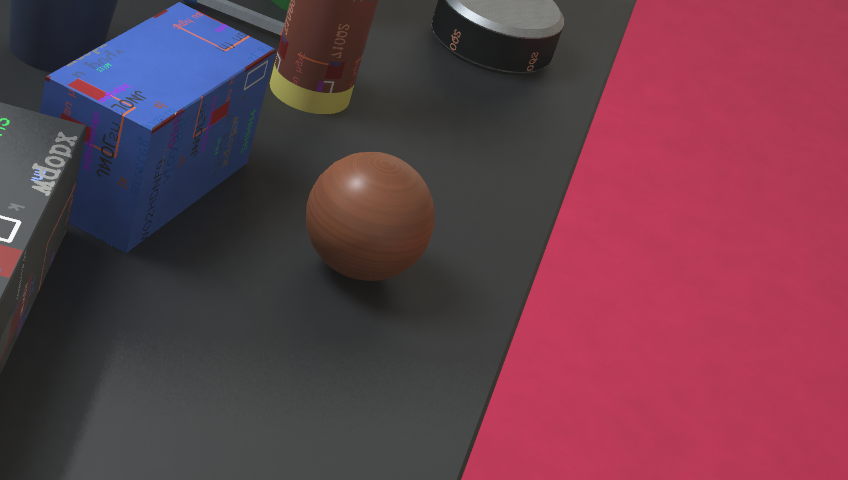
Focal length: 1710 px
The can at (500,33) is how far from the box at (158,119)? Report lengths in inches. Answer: 13 inches
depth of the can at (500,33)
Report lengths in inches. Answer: 44 inches
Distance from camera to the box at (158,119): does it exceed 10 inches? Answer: yes
